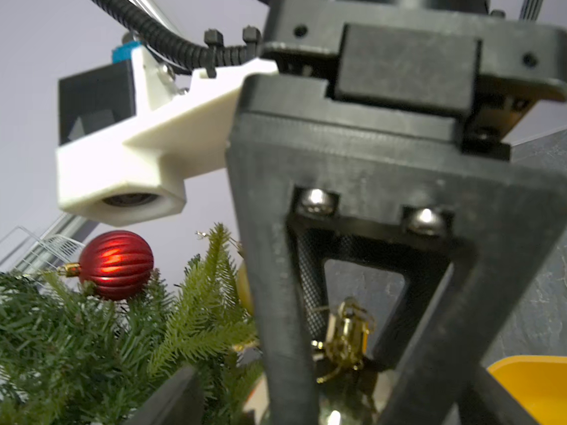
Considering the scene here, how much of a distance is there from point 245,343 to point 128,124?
0.678 ft

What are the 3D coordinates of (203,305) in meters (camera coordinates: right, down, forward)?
(-0.062, 0.069, 0.281)

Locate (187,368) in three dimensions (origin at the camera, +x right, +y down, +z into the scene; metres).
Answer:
(-0.026, 0.040, 0.098)

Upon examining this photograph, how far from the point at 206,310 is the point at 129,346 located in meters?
0.078

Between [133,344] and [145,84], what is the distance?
0.816ft

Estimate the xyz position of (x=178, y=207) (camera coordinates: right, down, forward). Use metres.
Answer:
(-0.037, -0.002, 0.128)

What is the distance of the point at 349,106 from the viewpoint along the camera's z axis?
2.59 inches

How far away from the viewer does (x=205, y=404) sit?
0.954ft

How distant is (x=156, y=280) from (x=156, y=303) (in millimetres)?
19

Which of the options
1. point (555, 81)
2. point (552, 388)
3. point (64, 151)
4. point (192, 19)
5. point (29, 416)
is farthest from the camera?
point (192, 19)

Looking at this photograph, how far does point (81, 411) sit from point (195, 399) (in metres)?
0.233

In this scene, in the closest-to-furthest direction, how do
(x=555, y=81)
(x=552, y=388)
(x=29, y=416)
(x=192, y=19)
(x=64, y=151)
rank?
1. (x=555, y=81)
2. (x=64, y=151)
3. (x=29, y=416)
4. (x=552, y=388)
5. (x=192, y=19)

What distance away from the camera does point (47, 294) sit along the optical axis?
11.47 inches

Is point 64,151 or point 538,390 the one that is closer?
point 64,151

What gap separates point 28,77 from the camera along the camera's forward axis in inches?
23.17

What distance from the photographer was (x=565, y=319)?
1.074ft

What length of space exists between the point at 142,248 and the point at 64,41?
20.34 inches

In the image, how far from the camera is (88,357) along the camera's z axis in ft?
0.906

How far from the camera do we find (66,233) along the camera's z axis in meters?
0.574

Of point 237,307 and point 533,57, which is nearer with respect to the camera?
point 533,57

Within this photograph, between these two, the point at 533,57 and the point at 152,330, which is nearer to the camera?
the point at 533,57

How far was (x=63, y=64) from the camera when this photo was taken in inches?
24.57

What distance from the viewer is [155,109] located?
11.4 cm
